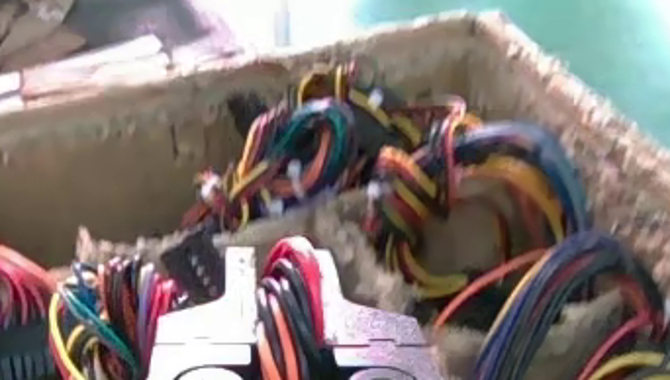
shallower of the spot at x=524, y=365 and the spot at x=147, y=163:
The spot at x=524, y=365.
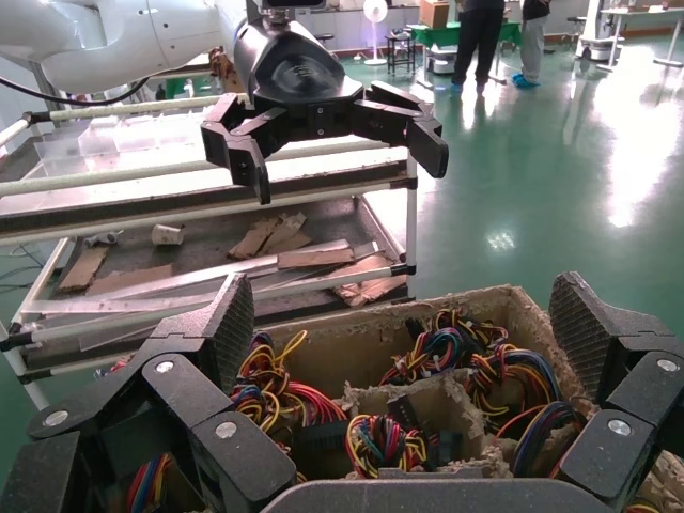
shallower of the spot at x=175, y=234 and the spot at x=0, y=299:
The spot at x=175, y=234.
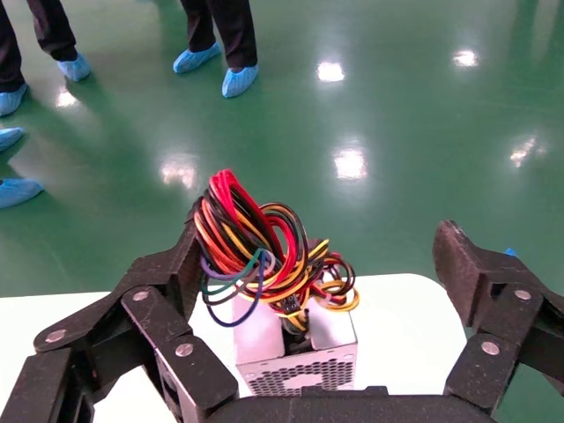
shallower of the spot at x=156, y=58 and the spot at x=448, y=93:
The spot at x=448, y=93.
